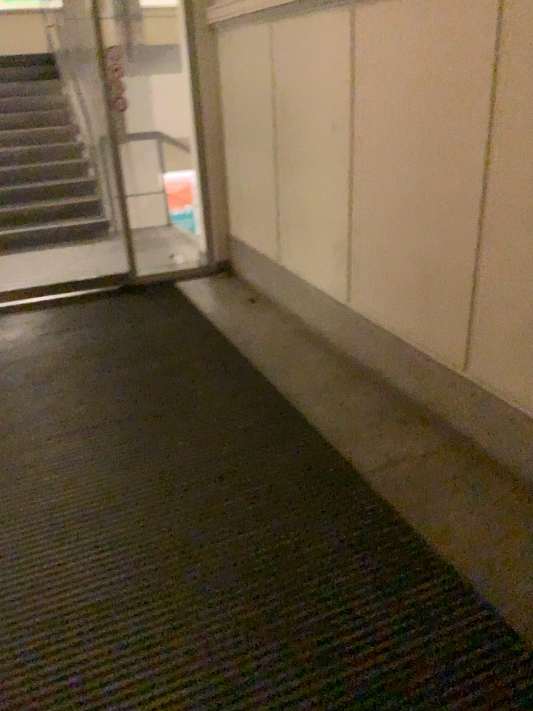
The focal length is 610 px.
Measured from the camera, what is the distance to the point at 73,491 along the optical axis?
2367 millimetres

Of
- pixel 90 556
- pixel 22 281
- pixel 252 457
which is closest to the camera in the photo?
pixel 90 556

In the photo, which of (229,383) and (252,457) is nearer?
(252,457)

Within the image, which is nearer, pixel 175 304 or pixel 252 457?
pixel 252 457

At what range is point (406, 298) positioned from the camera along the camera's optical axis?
2677mm

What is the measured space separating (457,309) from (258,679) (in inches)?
58.3

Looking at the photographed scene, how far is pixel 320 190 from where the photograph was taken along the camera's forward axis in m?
3.21

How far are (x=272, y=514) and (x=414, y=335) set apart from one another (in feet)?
3.38

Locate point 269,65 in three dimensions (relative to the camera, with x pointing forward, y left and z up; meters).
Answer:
(3.47, -0.02, 1.66)

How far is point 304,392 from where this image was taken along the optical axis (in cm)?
300

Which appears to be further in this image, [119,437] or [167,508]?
[119,437]

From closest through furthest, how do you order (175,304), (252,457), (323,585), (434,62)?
(323,585) < (434,62) < (252,457) < (175,304)

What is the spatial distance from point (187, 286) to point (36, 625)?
3064 millimetres

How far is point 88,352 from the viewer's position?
357cm

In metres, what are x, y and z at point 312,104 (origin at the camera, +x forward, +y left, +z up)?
(3.09, -0.23, 1.28)

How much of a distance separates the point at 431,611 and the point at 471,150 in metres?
1.51

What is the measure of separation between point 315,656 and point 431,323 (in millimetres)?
1406

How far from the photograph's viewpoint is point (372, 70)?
2.55m

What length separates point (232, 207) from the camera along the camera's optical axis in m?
4.58

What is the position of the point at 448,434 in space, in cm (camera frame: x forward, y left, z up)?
(258, -77, -33)

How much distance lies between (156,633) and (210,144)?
377cm

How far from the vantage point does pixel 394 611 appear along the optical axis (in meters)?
1.77

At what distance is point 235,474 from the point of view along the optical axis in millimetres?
2424
